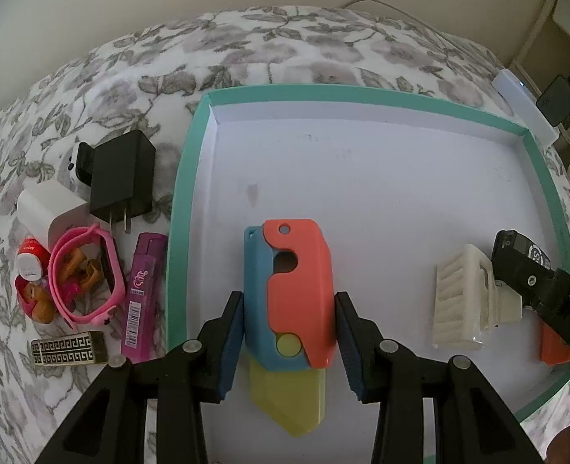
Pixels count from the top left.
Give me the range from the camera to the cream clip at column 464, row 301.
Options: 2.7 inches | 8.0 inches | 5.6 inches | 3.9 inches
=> 3.9 inches
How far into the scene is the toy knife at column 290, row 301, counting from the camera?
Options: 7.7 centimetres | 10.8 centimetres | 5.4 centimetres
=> 10.8 centimetres
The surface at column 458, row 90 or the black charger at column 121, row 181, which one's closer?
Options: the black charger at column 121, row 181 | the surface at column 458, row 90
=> the black charger at column 121, row 181
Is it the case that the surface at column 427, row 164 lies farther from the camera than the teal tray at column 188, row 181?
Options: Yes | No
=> Yes
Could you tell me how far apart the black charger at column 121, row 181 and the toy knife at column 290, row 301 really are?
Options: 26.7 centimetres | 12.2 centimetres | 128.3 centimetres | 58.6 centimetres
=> 12.2 centimetres
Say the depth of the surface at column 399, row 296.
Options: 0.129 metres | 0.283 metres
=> 0.129 metres
